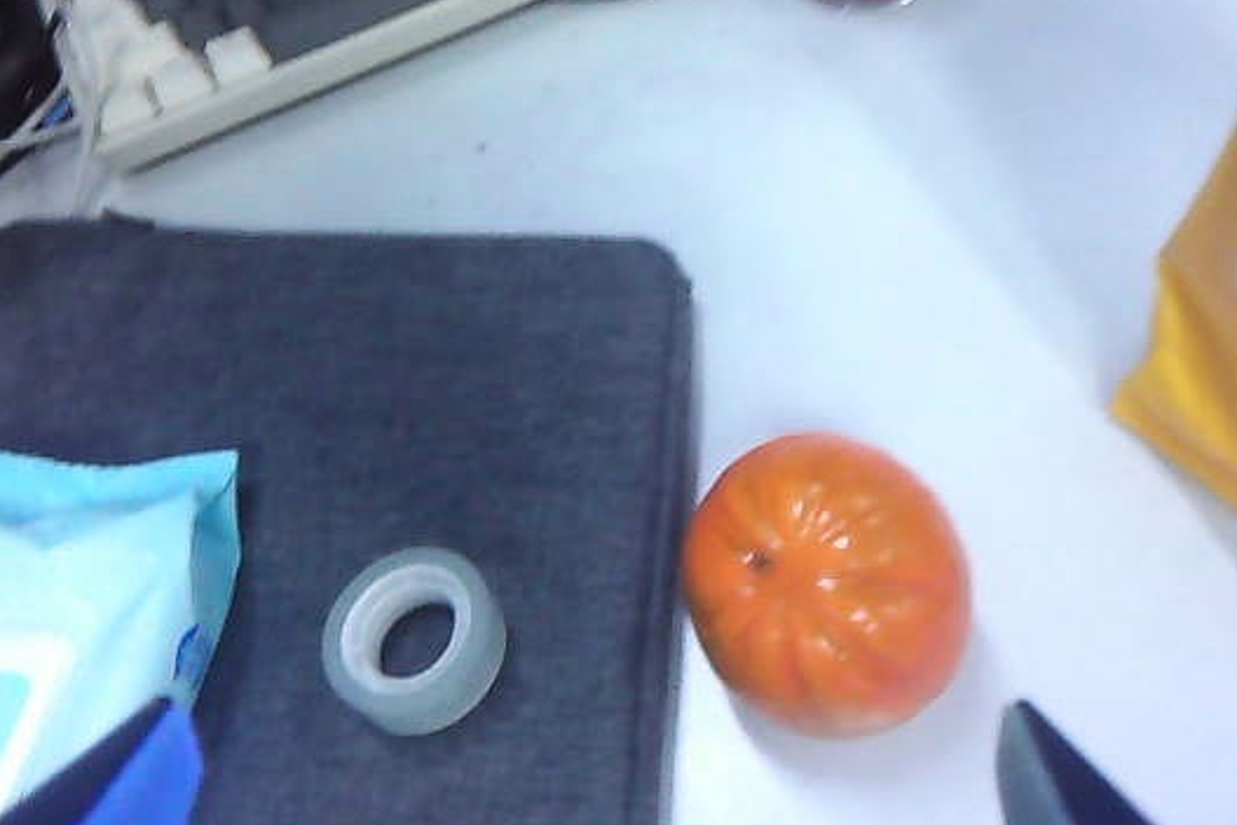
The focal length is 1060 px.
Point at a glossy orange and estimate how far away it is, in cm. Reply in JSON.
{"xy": [825, 577], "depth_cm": 26.0}
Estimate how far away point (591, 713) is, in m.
0.291
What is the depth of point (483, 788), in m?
0.284
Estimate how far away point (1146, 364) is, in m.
0.323
